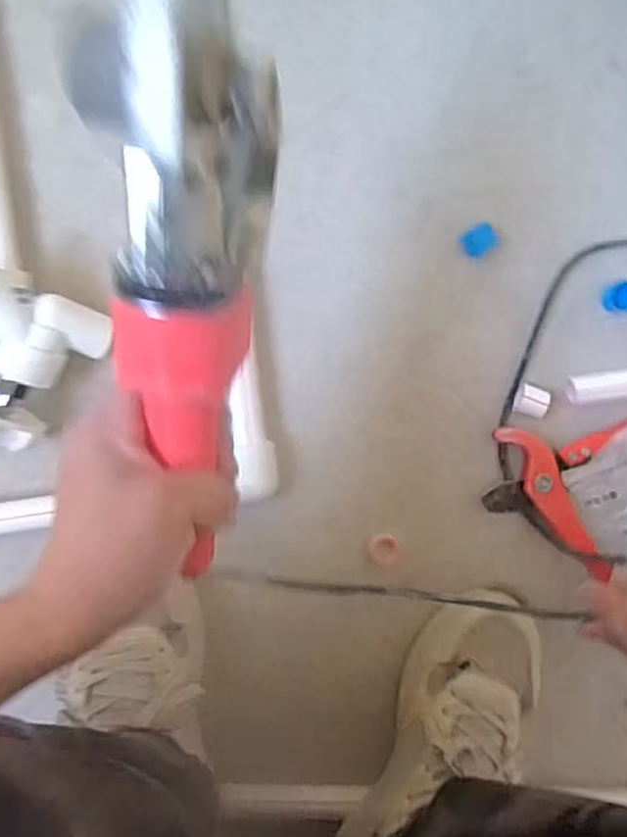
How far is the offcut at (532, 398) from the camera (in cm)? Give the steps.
Edges: (515, 395), (550, 406)
Real span: about 3.1 cm
Span in the image = sqrt((550 - 515)^2 + (406 - 395)^2) = 37 px
Focal length: about 640 px
Distance from the camera = focal length * real span / span in the image = 640 * 3.1 / 37 = 53.6 cm
